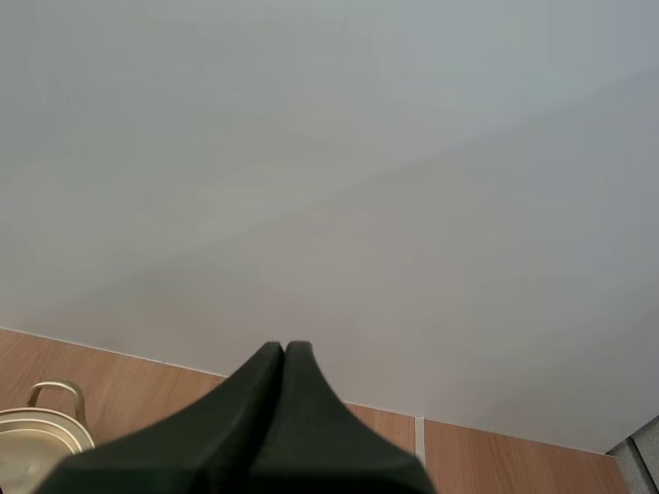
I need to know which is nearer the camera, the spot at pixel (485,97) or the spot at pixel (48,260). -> Pretty sure it's the spot at pixel (485,97).
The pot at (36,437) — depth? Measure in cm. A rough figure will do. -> I'd say 38 centimeters.
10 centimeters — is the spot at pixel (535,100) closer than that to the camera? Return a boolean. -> False
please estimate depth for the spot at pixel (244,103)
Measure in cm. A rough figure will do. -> Close to 30 centimeters.
